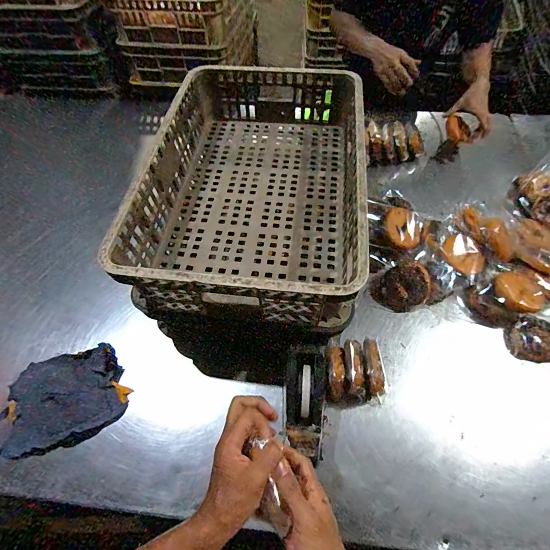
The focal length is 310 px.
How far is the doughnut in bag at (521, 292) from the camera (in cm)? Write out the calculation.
Edge pixels: (494, 292), (549, 292)
True size ~ 11.7 cm
Size in the image = 549 - 494 = 55 px
Depth = focal length * true size / size in the image = 310 * 11.7 / 55 = 65.9 cm
